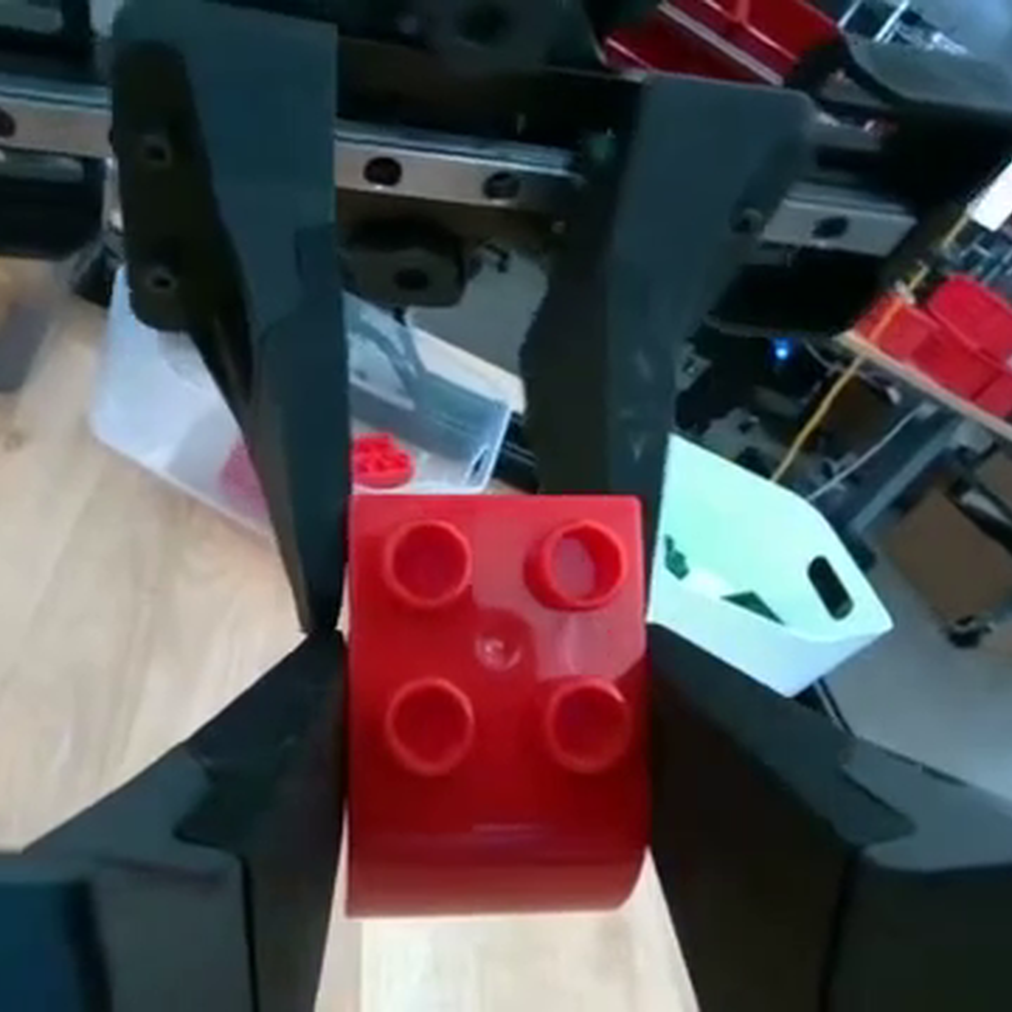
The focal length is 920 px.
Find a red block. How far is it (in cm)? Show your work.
Location: (498, 577)
Opposite edges: (498, 498), (498, 912)
Span in the image = 912 - 498 = 414 px
Actual span ≈ 4.2 cm
Depth = focal length * actual span / span in the image = 920 * 4.2 / 414 = 9.3 cm
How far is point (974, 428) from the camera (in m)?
2.75
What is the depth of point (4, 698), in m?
0.30
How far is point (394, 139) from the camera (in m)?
0.14
